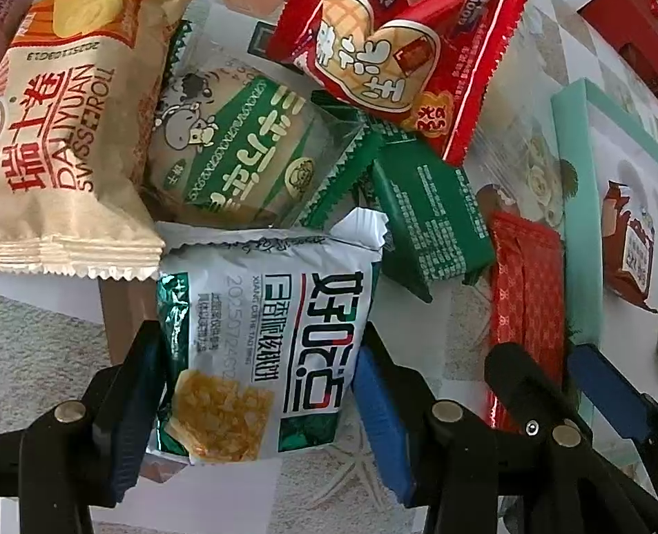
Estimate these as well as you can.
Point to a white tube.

I can't answer that: there isn't a white tube in the photo.

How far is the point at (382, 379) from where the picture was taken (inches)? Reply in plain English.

From the viewpoint of this photo, the point at (382, 379) is 3.9 inches away.

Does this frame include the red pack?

Yes.

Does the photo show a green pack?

Yes.

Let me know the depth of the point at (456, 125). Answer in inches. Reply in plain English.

The distance between the lens and the point at (456, 125) is 5.3 inches.

